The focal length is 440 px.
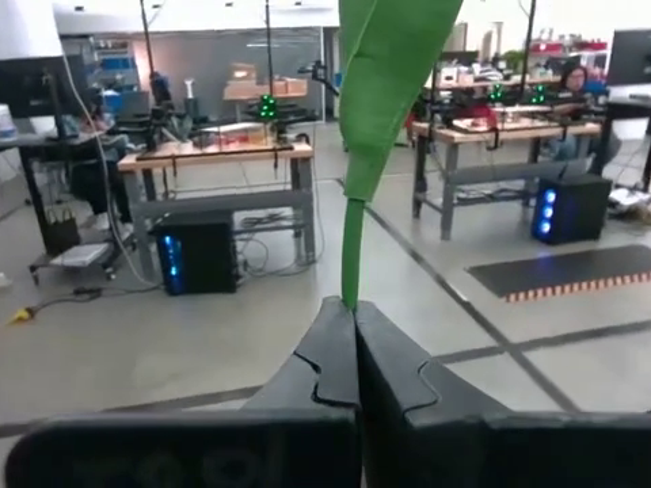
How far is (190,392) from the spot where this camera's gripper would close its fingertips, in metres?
2.026

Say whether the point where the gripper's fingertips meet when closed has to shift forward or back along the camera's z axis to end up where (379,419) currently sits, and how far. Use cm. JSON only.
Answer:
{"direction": "back", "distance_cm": 3.4}

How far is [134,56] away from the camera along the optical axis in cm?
504.1

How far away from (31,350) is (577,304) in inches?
117.72

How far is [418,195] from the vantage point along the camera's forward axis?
12.353 feet

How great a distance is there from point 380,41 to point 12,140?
322.2 centimetres

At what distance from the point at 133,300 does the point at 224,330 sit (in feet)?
2.391

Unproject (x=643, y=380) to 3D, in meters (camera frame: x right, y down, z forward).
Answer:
(1.397, 0.599, 1.943)

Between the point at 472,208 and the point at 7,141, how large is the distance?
3563mm

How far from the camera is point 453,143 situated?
3.181 meters

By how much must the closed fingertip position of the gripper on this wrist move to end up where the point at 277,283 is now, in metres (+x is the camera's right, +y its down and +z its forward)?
(-0.323, 0.241, 2.755)

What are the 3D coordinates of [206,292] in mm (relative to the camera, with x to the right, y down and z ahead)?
(-755, 305, 2772)

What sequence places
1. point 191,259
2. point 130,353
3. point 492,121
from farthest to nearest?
1. point 492,121
2. point 191,259
3. point 130,353

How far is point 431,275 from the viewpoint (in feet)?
9.531

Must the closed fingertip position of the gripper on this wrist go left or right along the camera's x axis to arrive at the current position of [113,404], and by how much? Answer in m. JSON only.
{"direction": "left", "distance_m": 0.927}

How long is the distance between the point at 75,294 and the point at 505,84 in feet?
11.702

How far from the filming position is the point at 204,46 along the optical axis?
5.134 metres

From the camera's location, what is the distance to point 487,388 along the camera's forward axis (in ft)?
6.332

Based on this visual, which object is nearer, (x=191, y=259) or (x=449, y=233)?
(x=191, y=259)

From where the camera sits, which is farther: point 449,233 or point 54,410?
point 449,233

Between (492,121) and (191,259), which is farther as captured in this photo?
(492,121)

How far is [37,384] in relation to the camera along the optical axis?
1989mm

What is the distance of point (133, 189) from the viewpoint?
2.752 meters

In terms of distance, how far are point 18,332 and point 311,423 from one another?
116.00 inches

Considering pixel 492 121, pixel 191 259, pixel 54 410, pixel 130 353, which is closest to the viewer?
pixel 54 410

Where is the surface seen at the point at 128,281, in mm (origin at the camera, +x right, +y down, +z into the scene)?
(-1339, 253, 2939)

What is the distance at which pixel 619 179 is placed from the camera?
13.250 ft
